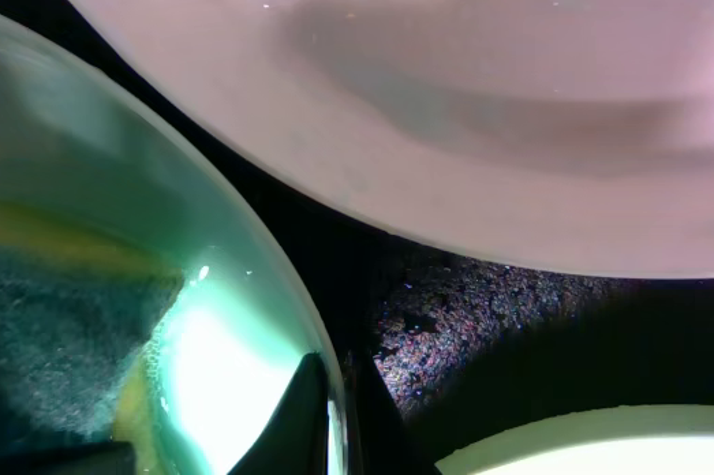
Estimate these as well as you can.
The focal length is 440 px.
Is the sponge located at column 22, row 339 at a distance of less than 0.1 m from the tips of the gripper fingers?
yep
